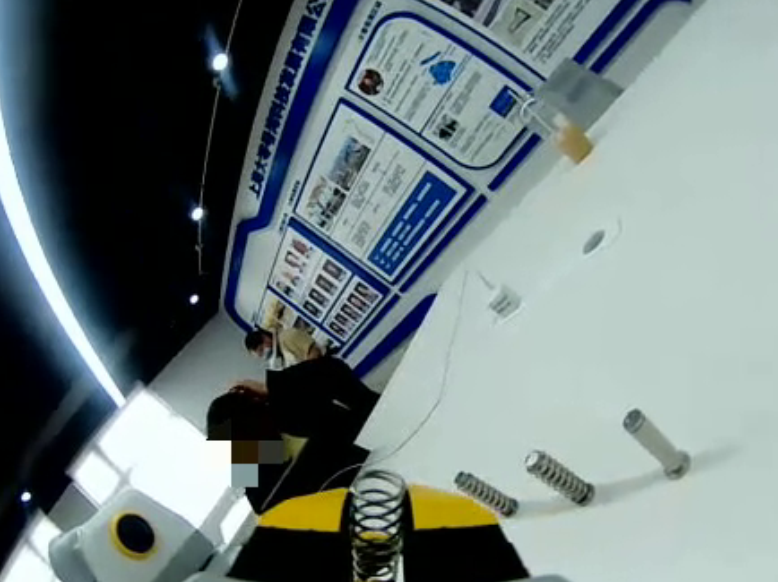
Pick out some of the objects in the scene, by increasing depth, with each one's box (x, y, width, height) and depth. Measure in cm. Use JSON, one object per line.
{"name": "blue and white poster", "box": [348, 14, 181, 156], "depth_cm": 189.3}
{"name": "blue and white poster", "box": [294, 102, 172, 177], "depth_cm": 264.5}
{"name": "blue and white poster", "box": [269, 231, 82, 91], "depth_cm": 361.3}

